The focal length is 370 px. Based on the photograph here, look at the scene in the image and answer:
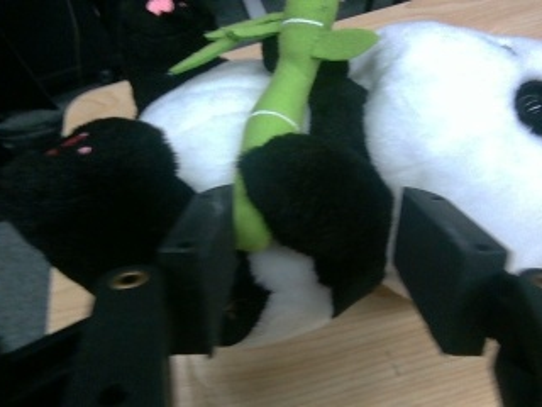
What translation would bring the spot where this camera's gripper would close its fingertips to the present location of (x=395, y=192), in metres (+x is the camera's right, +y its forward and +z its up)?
(0.030, 0.012, 0.011)

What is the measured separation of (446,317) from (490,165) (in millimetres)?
66

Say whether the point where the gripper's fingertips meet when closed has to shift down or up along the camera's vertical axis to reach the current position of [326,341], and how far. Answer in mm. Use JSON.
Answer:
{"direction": "down", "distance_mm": 62}

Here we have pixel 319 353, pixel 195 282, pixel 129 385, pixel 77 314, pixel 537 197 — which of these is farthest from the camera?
pixel 77 314

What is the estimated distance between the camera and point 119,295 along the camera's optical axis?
0.065 metres

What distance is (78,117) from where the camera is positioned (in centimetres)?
31.6

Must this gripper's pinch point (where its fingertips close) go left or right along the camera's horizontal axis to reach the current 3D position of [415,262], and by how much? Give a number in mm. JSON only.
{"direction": "right", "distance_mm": 23}

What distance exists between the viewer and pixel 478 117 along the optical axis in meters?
0.120

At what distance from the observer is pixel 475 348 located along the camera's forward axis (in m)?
0.077

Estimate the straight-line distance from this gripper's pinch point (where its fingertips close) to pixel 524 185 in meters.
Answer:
0.073

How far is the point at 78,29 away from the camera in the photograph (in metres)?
1.153

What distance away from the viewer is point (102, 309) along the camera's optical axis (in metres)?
0.062

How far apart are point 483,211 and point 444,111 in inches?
1.41

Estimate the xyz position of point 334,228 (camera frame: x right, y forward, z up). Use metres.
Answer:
(0.020, 0.114, -0.008)

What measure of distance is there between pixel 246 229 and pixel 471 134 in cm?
8.0

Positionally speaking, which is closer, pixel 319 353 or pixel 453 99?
pixel 453 99

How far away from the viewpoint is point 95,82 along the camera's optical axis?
1.281 meters

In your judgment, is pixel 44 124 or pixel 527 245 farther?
pixel 44 124

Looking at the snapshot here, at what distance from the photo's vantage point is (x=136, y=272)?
0.071 meters

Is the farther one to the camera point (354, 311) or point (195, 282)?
point (354, 311)

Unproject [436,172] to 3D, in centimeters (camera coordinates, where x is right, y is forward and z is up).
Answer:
(5.5, 12.0, 1.0)

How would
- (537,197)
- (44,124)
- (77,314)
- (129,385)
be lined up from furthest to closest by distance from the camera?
(44,124) → (77,314) → (537,197) → (129,385)

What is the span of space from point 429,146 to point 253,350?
0.429 ft

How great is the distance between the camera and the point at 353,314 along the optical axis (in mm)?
189

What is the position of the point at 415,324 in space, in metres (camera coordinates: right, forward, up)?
(0.073, 0.181, -0.061)

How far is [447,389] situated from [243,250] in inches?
4.80

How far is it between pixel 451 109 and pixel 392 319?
111 millimetres
